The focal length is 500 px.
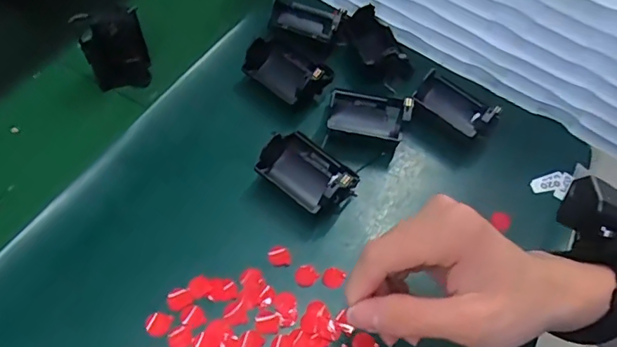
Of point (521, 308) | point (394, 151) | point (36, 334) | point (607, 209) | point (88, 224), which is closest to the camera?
point (521, 308)

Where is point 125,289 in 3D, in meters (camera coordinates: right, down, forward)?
(-0.137, 0.087, 0.375)

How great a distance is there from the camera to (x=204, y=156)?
0.422 m

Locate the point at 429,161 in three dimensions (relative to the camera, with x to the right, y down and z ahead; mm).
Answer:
(108, -10, 446)

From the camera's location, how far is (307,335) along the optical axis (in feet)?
1.150

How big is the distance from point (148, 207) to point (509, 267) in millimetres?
271

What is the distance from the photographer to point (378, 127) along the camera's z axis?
1.474 ft

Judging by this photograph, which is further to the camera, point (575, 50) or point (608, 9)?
point (575, 50)

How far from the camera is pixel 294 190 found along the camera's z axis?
0.403 meters

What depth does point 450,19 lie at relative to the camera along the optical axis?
46.6 cm

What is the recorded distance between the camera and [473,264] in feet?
0.832

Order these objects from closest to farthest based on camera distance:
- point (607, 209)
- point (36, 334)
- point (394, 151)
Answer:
point (607, 209)
point (36, 334)
point (394, 151)

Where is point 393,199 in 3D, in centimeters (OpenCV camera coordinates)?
(7.1, 2.1, 41.8)

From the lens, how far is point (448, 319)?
0.254 m

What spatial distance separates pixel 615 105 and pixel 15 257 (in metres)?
0.494

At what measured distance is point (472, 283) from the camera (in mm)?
255

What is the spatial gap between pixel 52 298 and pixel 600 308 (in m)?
0.364

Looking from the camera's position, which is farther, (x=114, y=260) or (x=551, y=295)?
(x=114, y=260)

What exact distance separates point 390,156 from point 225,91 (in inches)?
6.33

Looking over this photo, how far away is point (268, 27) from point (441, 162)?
209 millimetres

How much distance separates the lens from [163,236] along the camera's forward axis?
0.391 metres

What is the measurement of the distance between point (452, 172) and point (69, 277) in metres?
0.331

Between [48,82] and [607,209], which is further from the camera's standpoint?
[48,82]
